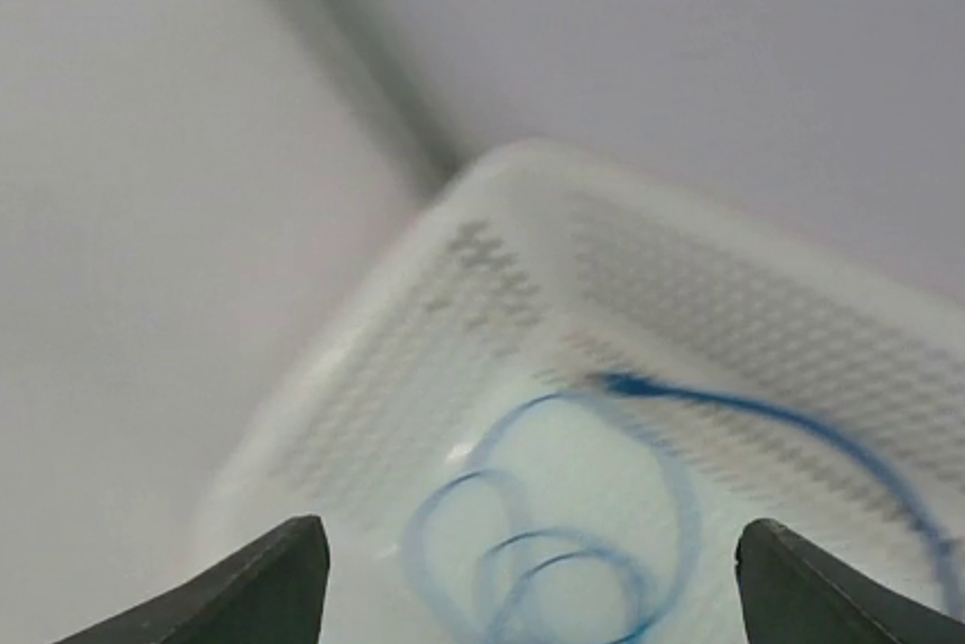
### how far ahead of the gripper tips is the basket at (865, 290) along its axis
7.4 inches or so.

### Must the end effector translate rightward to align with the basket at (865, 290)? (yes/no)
Yes.

